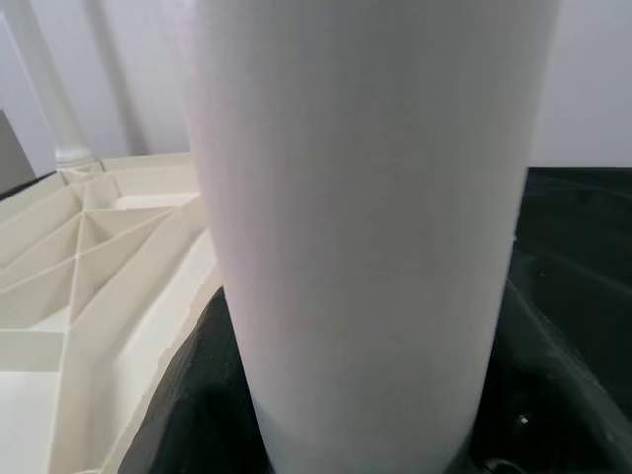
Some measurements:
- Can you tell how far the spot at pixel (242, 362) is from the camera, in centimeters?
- 6.1 cm, roughly.
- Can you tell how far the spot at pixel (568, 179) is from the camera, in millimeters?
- The spot at pixel (568, 179) sits about 425 mm away.
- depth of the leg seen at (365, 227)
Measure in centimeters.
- Roughly 5.0 cm from the viewpoint.
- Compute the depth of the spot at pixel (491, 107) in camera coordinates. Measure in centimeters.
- Roughly 4.7 cm.
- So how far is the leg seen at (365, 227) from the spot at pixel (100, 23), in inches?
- Estimated: 24.2 in.
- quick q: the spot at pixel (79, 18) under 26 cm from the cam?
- Nope.
